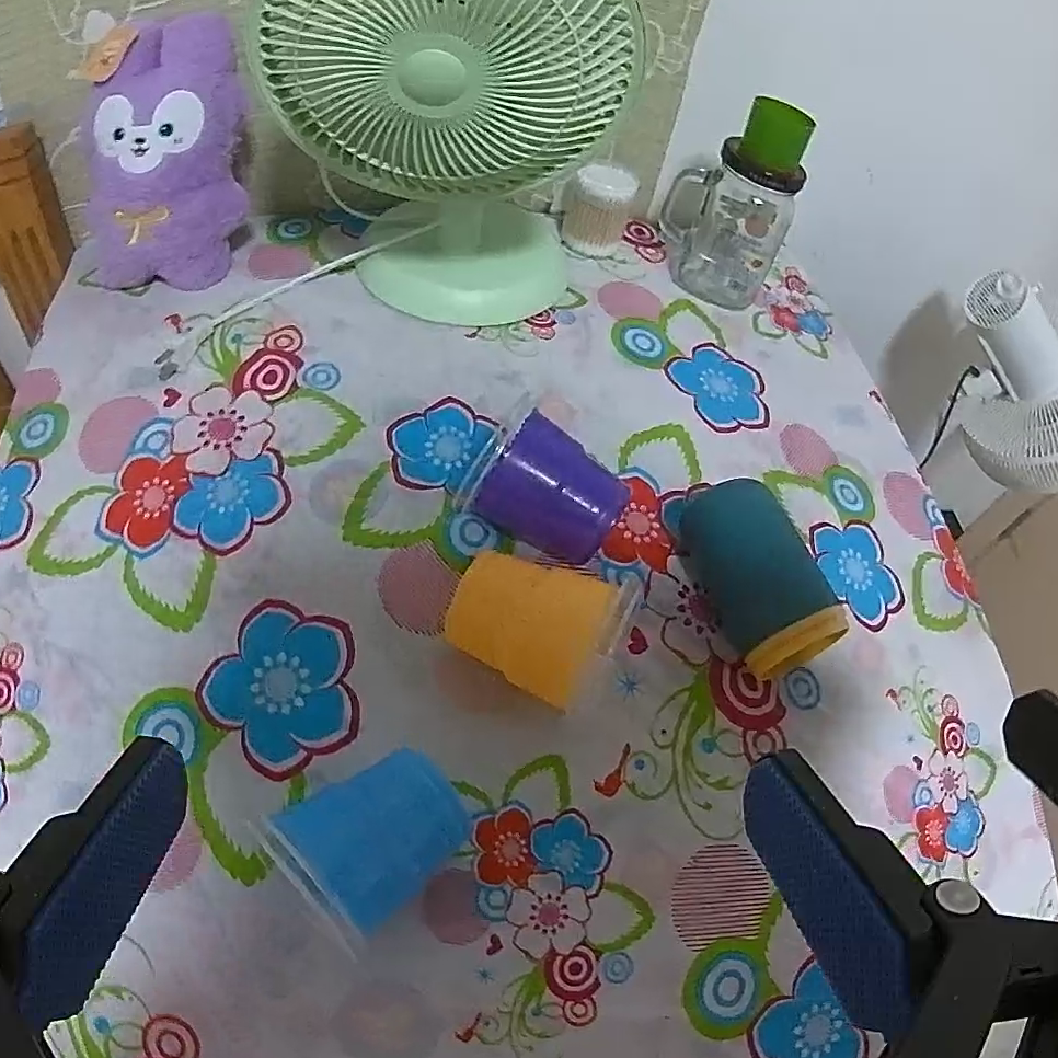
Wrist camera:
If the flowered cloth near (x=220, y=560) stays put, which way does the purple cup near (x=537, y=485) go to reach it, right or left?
Left
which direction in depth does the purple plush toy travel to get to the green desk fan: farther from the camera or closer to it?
Closer
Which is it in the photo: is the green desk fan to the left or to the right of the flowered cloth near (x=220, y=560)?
Right
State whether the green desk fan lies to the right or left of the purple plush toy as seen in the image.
Right
